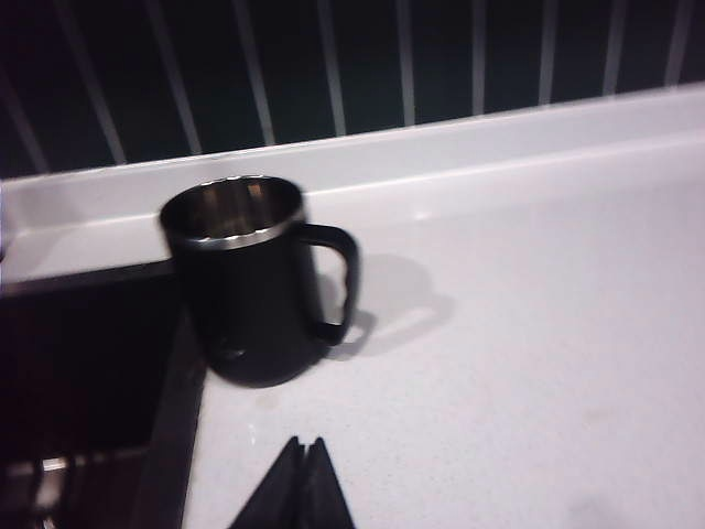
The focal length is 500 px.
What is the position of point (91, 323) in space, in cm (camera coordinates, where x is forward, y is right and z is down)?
(44.4, -23.5, 5.3)

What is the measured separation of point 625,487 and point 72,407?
47.2 centimetres

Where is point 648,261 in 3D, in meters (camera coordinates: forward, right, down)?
(0.397, 0.228, -0.001)

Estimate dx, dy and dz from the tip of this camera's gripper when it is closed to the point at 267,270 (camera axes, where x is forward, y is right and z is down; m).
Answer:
(0.177, -0.041, -0.033)

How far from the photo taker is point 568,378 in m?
0.304

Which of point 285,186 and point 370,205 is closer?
point 285,186

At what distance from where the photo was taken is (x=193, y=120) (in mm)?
513

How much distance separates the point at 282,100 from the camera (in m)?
0.518

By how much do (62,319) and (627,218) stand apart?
0.510 meters

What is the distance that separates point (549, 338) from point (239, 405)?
204 millimetres

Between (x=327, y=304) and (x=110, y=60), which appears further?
(x=110, y=60)

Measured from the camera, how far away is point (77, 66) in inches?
18.53

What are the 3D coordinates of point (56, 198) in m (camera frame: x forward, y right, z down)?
(0.520, -0.312, -0.066)

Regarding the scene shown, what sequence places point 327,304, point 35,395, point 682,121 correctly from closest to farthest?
point 327,304, point 35,395, point 682,121

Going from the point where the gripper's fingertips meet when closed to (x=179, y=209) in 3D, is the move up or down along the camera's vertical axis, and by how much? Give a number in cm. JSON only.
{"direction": "up", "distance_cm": 6.9}

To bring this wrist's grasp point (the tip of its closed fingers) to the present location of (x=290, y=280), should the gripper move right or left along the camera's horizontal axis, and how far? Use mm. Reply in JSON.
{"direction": "left", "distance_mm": 30}

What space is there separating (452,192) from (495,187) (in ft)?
0.150

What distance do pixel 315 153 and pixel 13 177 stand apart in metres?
0.309

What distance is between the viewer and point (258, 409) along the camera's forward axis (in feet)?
0.994

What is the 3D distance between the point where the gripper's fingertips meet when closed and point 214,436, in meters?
0.216

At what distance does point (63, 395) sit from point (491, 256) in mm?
417

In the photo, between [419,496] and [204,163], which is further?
[204,163]

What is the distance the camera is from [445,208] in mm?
504

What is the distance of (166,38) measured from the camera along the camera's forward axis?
470mm

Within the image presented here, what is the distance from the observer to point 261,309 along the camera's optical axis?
0.930 feet

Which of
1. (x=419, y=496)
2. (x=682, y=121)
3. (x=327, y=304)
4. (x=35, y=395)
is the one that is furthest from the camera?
(x=682, y=121)

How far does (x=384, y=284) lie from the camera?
0.401 meters
